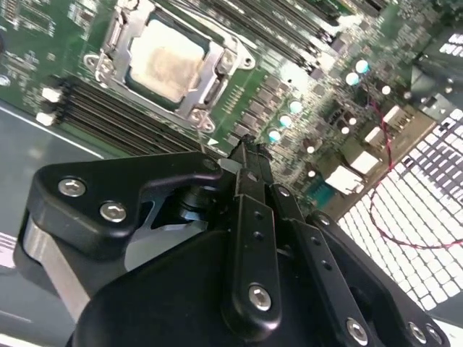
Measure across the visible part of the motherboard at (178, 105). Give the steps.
Real size: about 29.2 cm
Endpoints: (14, 105), (412, 105)
Size in pixels = 412 - 14 = 398 px
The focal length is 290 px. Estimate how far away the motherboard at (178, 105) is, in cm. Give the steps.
Depth = focal length * real size / size in pixels = 290 * 29.2 / 398 = 21.3 cm
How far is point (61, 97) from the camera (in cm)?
19.9
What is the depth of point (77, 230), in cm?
6.5
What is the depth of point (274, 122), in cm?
21.6
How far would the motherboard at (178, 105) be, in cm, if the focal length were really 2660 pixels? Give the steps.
Depth = focal length * real size / size in pixels = 2660 * 29.2 / 398 = 195.2 cm
